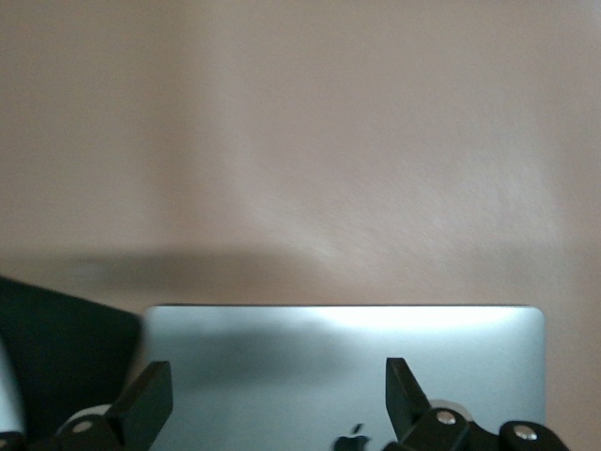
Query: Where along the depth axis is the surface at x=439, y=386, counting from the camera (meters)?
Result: I'd say 0.280 meters.
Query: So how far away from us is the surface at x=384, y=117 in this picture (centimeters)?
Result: That's 28.8 centimeters.
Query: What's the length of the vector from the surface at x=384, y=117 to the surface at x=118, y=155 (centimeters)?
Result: I'd say 20.9 centimeters.
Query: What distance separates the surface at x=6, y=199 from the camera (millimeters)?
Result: I'd say 274 millimeters.
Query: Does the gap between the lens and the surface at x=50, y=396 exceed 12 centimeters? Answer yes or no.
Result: Yes.
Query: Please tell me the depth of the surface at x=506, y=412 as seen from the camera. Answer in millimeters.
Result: About 281 millimeters.
